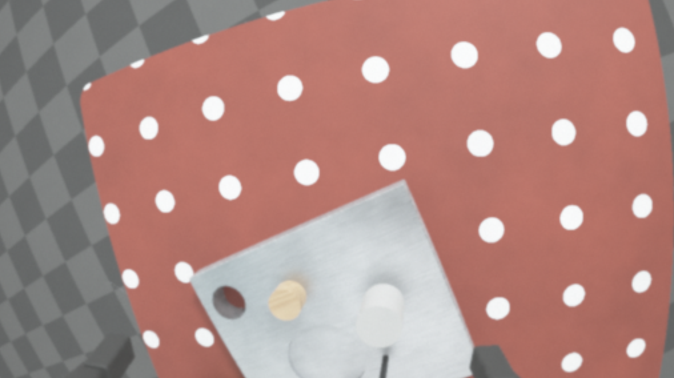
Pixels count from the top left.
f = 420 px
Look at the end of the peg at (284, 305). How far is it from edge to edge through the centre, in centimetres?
2.1 cm.
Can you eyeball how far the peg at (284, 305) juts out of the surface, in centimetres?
1.5 cm.
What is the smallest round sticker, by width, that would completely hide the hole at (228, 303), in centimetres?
2.6 cm.
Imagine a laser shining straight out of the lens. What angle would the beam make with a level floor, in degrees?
76°.
